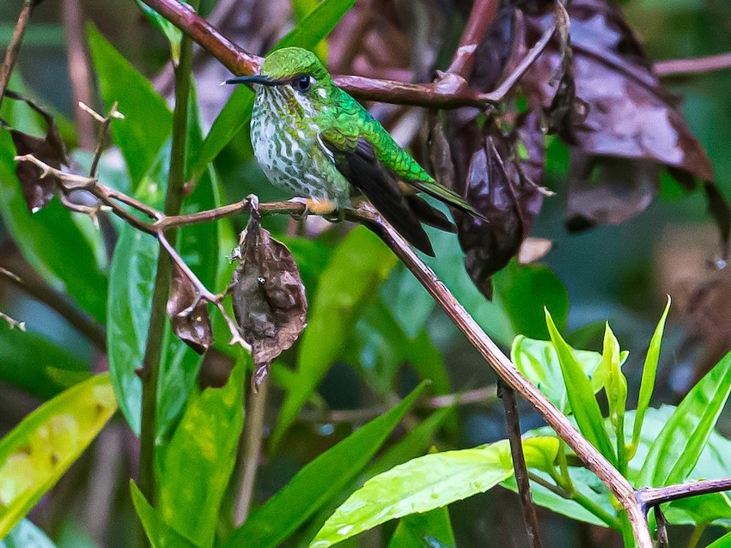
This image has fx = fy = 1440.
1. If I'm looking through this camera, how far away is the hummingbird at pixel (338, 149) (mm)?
422 millimetres
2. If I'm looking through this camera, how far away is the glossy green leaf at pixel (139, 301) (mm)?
470 millimetres
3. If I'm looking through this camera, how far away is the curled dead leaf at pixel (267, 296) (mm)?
367 millimetres
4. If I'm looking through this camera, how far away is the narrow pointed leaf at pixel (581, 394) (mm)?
377 millimetres
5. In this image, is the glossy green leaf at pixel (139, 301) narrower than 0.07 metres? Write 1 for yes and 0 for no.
1
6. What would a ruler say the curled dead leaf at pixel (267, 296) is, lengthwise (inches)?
1.7 inches
